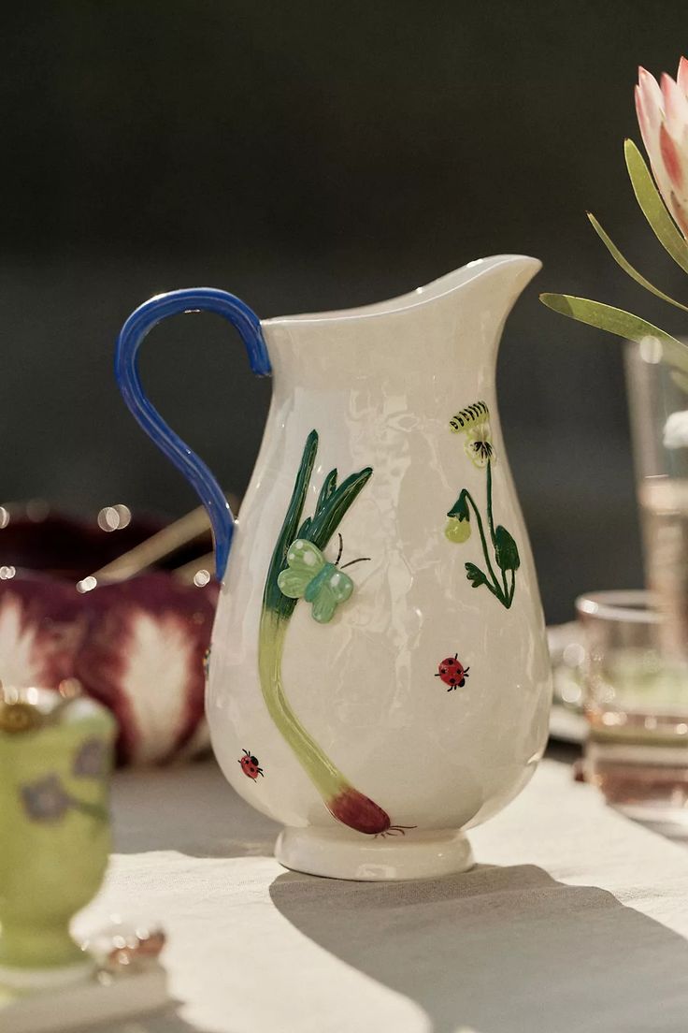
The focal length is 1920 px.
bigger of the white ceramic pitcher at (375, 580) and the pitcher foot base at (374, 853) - the white ceramic pitcher
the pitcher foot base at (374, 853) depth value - 804 millimetres
